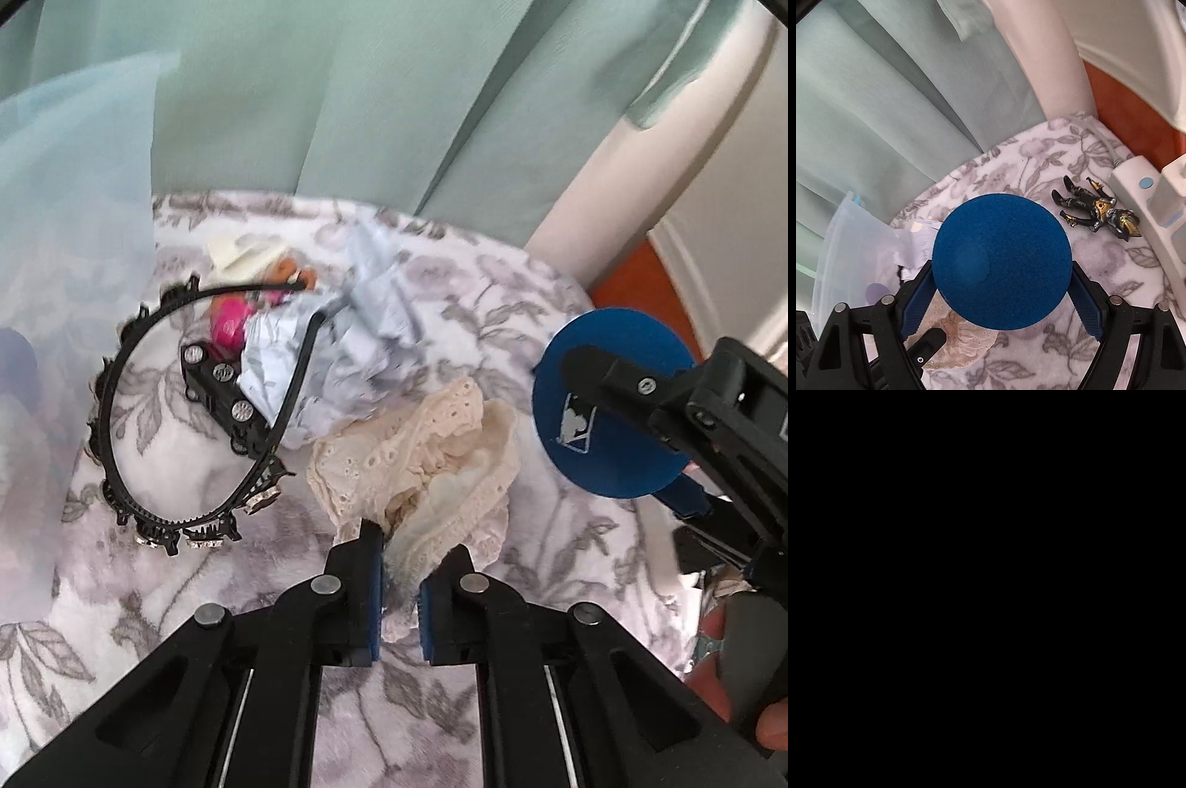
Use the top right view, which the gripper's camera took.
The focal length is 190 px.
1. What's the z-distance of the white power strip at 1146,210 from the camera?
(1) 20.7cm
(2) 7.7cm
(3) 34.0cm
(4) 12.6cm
(4) 12.6cm
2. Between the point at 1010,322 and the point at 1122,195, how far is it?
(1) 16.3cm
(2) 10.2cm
(1) 16.3cm
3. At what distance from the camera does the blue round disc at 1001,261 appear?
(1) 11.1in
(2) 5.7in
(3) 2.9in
(3) 2.9in
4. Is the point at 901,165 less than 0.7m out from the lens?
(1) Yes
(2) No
(1) Yes
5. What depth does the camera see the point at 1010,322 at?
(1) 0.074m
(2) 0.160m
(1) 0.074m
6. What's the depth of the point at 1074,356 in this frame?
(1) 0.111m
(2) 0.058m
(1) 0.111m
